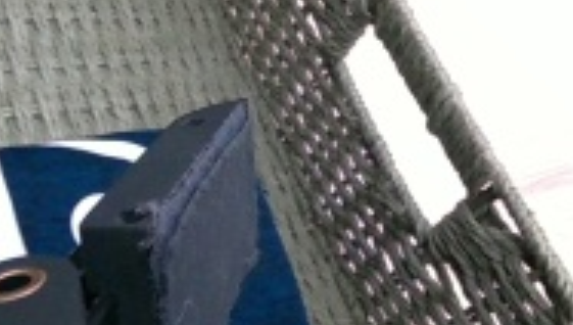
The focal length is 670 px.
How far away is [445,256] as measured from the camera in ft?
0.786

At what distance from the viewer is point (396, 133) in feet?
1.240

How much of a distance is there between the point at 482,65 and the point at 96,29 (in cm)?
25.4

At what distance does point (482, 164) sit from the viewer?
216 millimetres

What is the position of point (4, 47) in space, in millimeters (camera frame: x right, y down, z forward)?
(-120, -51, 310)

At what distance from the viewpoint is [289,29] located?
0.309 m

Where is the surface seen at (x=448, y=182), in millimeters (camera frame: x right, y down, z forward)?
(93, 11, 372)

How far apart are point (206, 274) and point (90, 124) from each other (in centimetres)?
23.2

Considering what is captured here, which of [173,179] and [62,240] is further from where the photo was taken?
[62,240]

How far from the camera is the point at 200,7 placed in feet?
1.207

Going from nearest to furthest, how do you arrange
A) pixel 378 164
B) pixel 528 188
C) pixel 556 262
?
pixel 556 262 < pixel 378 164 < pixel 528 188

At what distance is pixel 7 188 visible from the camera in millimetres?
210

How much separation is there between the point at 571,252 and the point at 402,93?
139 millimetres

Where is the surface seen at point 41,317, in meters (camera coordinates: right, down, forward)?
(-0.022, 0.014, 0.067)

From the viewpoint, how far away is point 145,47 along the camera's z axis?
0.338 metres

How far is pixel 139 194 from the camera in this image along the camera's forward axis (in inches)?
3.05

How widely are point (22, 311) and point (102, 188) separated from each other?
16.3cm

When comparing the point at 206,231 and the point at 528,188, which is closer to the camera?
the point at 206,231

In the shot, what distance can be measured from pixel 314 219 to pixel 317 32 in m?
0.086

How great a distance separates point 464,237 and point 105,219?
0.176 m

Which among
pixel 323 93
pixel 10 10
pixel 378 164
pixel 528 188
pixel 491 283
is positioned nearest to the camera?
pixel 491 283

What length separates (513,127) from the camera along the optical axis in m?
0.424
